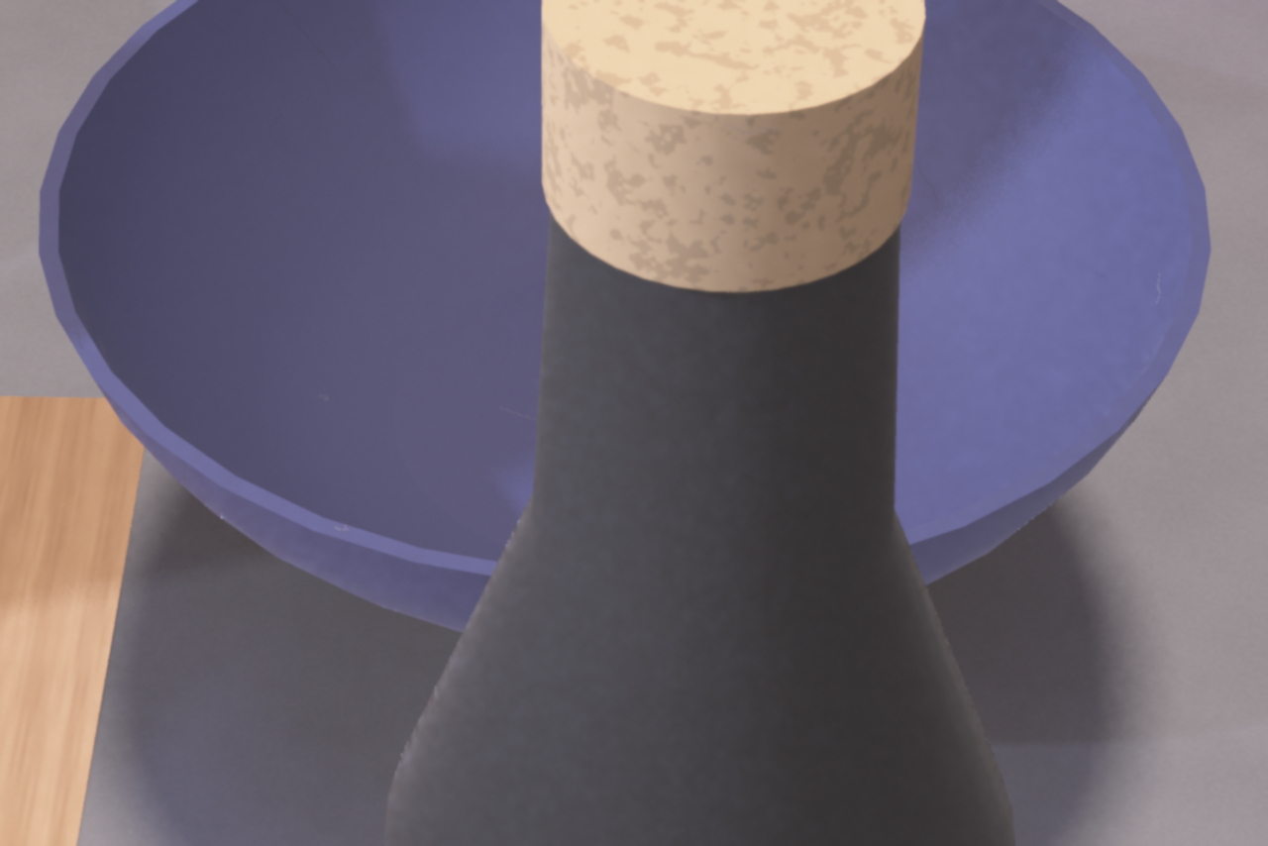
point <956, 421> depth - 585 mm.
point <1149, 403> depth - 603 mm.
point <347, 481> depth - 577 mm.
